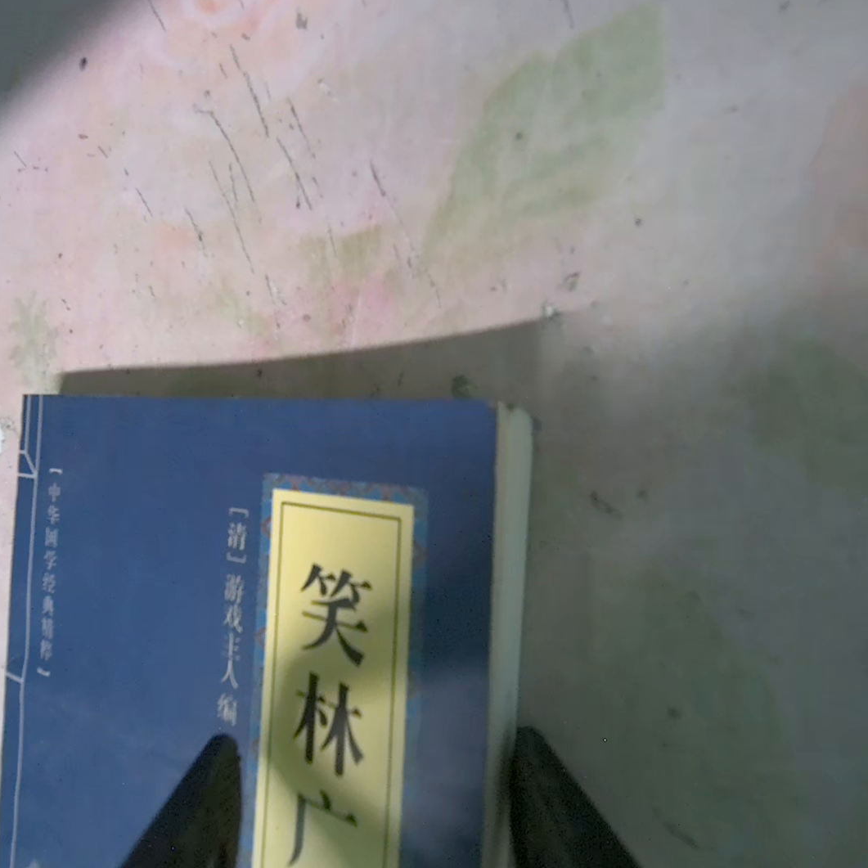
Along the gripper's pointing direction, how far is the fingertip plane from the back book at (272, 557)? About 0.8 in
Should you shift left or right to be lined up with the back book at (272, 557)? Left
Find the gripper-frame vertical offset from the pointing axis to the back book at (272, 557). Up 1.0 in
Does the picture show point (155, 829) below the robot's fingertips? Yes
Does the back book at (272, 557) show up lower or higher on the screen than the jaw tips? Higher
